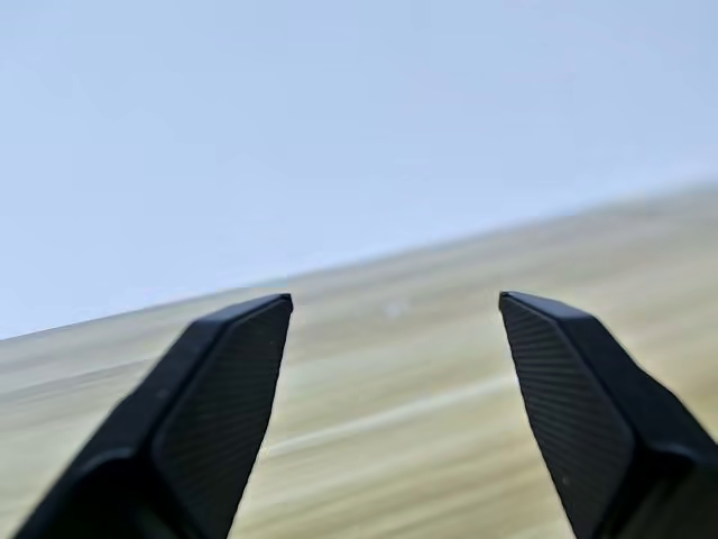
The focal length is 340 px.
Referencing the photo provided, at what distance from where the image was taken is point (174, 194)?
0.491 metres

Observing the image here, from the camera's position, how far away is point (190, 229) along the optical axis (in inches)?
20.21

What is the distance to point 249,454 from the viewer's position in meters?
0.077

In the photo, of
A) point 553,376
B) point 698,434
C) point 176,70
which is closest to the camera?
point 698,434

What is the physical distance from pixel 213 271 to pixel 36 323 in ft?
0.932

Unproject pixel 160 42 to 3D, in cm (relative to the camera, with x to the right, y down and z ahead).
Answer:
(-25.8, -30.6, 42.2)

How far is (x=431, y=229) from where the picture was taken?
0.579m

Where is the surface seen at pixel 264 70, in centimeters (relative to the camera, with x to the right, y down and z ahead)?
(-13.7, -28.8, 45.0)

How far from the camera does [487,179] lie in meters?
0.567

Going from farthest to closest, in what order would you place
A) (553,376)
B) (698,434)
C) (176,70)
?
(176,70), (553,376), (698,434)

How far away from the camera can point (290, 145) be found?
0.490 metres

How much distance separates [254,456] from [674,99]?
0.827 m

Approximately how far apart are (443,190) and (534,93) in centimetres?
19.4

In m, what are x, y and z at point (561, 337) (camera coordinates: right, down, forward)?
(0.038, 0.010, 0.067)

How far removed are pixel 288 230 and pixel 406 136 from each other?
9.12 inches

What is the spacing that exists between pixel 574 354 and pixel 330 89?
0.508 m

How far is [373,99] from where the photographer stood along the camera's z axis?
1.594ft

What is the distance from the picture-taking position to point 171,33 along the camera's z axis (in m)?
0.420

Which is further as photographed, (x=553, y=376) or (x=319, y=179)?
(x=319, y=179)

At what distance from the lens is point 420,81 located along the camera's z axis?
0.487 metres

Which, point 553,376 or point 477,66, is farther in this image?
point 477,66

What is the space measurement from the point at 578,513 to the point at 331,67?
1.745 ft
